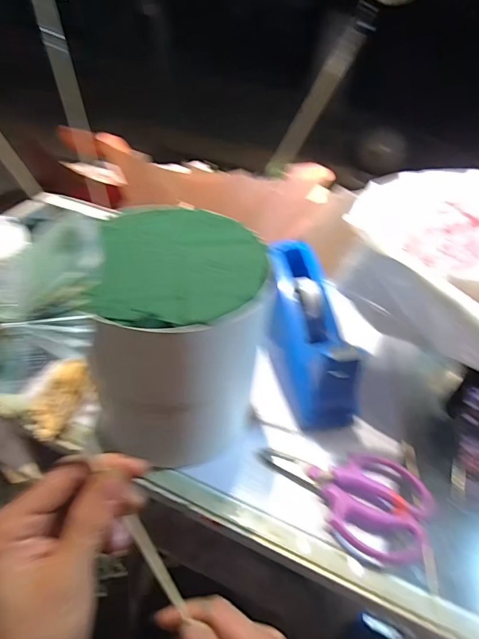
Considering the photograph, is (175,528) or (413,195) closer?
(175,528)

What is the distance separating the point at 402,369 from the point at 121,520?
0.414m

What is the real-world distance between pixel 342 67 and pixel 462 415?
14.22 inches

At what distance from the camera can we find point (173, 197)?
874mm

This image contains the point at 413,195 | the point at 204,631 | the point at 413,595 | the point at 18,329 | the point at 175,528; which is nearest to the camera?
the point at 18,329

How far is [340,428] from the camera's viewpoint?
0.443 m

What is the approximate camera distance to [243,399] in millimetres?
424

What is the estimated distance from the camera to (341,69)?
0.989 feet

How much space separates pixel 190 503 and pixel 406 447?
0.751 feet

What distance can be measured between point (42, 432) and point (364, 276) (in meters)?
0.356

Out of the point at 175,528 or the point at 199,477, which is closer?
the point at 199,477

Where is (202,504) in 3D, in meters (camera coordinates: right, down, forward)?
(-0.035, 0.174, 0.381)

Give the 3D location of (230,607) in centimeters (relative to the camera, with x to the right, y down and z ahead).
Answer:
(-0.6, 18.3, 25.9)

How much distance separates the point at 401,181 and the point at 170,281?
2.780 ft

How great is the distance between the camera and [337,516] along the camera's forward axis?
0.364 m

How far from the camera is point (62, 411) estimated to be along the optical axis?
41.0 cm

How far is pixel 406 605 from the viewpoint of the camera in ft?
1.077

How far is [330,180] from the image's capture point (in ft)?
3.100

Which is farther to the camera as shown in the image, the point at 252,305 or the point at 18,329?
the point at 252,305

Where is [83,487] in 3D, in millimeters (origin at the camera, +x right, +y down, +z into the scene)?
(-81, 87, 212)

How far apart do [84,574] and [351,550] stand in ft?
0.802

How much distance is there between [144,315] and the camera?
27.5 cm

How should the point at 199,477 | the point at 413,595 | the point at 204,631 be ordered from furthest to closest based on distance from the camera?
1. the point at 199,477
2. the point at 413,595
3. the point at 204,631
